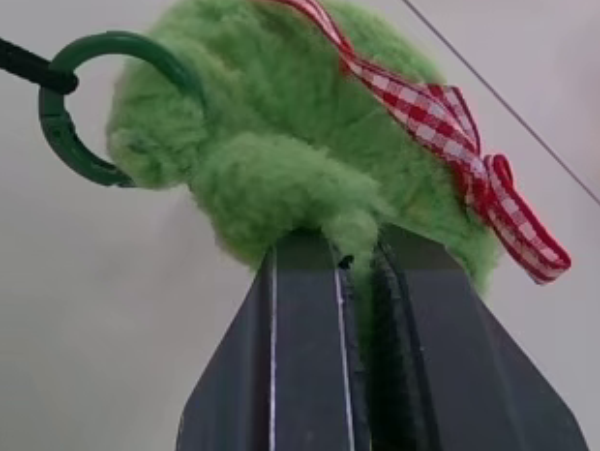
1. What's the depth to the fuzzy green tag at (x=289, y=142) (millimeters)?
104 millimeters or so.
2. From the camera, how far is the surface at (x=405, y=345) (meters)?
0.071 meters.
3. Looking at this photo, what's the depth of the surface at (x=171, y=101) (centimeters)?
The surface at (x=171, y=101) sits about 10.4 centimeters away.
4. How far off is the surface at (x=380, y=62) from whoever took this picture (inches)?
Around 4.6 inches.
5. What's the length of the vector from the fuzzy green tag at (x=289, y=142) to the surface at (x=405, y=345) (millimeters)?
Approximately 42 millimeters.
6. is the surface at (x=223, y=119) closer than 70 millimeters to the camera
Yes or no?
No.
